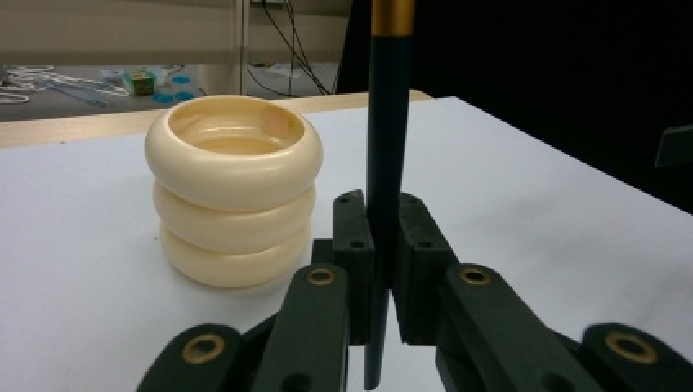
Prompt: Before I do anything, I need to know how wide the cream ribbed cup near (237, 195) is.
Response: 0.095 metres.

Prompt: How far into the scene is the cream ribbed cup near (237, 195), counting from the camera?
Response: 0.183 metres.

